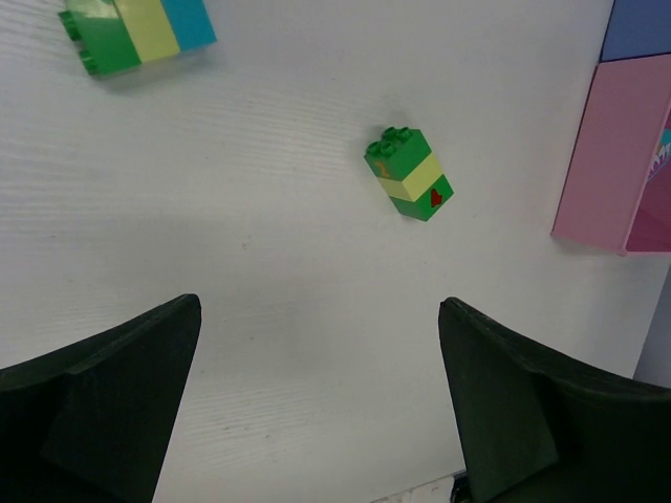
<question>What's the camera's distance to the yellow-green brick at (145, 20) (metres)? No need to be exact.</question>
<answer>Approx. 0.18 metres.</answer>
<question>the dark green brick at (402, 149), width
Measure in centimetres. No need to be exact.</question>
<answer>Approx. 4 centimetres.</answer>
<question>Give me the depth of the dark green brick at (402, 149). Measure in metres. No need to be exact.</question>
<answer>Approx. 0.27 metres.</answer>
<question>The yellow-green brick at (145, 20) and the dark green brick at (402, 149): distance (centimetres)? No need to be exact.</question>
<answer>Approx. 16 centimetres.</answer>
